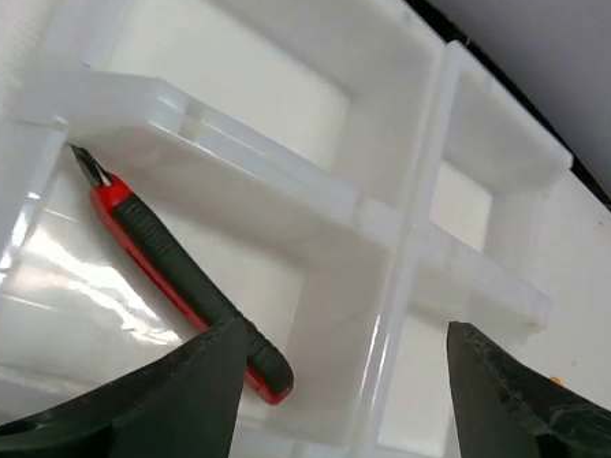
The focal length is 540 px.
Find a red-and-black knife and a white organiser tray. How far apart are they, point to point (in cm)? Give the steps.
Red-and-black knife: at (181, 272), depth ~ 24.7 cm
White organiser tray: at (395, 233), depth ~ 27.5 cm
Offset across the image ~ 10.3 cm
Depth offset = 27.5 - 24.7 = 2.8 cm
Distance = sqrt(offset across the image**2 + depth offset**2) = sqrt(10.3**2 + 2.8**2) = 10.7 cm
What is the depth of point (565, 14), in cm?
39.8
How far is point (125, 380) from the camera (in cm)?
9.9
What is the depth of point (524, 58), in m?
0.455
